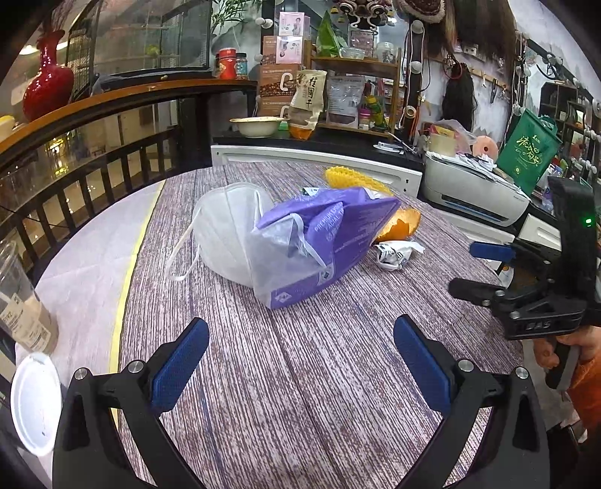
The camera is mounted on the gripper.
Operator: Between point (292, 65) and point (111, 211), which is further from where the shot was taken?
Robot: point (292, 65)
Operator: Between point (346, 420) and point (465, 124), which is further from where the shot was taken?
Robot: point (465, 124)
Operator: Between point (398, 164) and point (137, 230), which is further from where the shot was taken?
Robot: point (398, 164)
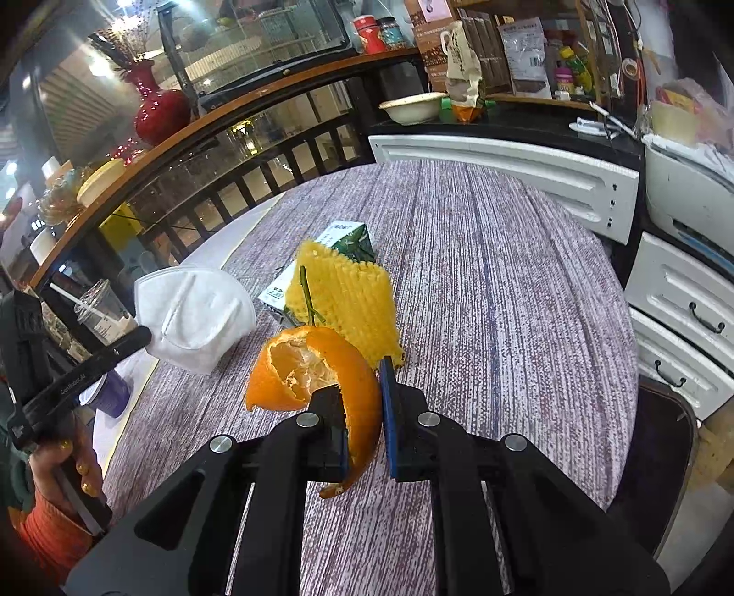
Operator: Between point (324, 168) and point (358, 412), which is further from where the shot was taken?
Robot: point (324, 168)
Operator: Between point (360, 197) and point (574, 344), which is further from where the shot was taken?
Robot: point (360, 197)
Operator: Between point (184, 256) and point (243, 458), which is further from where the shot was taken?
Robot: point (184, 256)
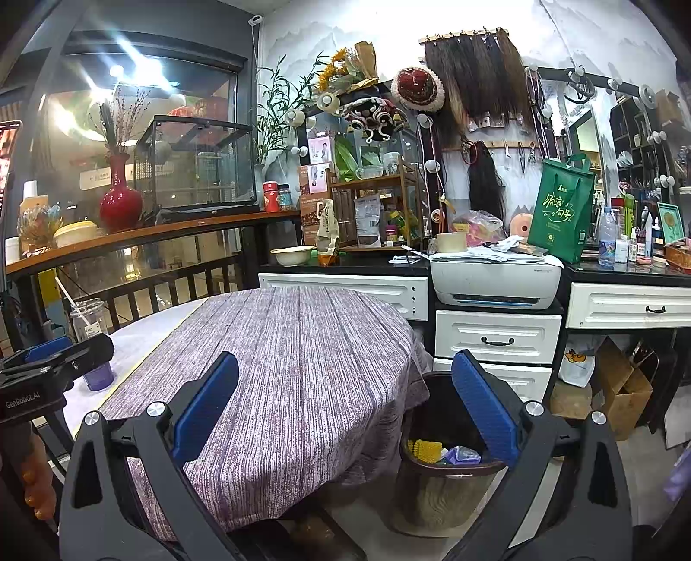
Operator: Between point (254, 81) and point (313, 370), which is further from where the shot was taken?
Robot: point (254, 81)
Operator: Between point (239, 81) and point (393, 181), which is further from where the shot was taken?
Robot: point (239, 81)
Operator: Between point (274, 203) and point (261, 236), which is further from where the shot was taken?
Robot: point (261, 236)
